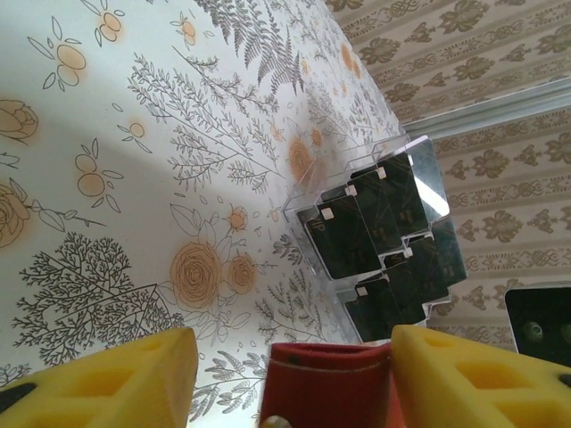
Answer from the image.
Along the optical axis, what's the offset from the spot at 75,357 to the spot at 219,121? Round it.
10 centimetres
Along the optical axis, what's the offset from the spot at 147,117 to the spot at 400,267? Round it.
15 centimetres
Along the optical axis, what's the offset from the black cards seen at 370,227 to the spot at 381,44? Round it.
27 centimetres
Along the optical axis, what's the offset from the spot at 233,388 to the spot at 513,207? Round it.
47 centimetres
Estimate the distance that separates the black cards seen at 370,227 and the spot at 513,207. Round it.
53 centimetres
Could you work out the distance between the spot at 233,388 and the spot at 381,44? Round it.
58 centimetres
